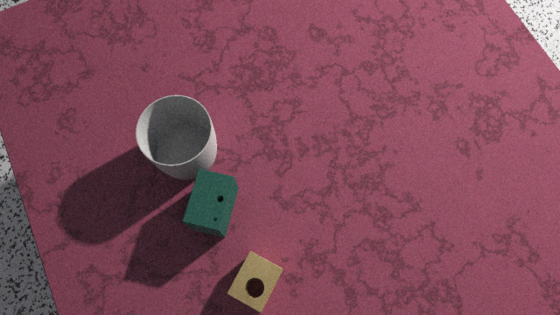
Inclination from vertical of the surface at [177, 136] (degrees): 90
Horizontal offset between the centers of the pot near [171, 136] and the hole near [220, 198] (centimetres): 11.0
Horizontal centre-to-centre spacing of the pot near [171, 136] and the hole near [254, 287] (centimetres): 23.1
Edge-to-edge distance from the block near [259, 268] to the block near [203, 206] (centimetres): 4.5
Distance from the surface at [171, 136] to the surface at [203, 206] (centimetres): 15.2
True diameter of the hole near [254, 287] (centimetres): 2.5
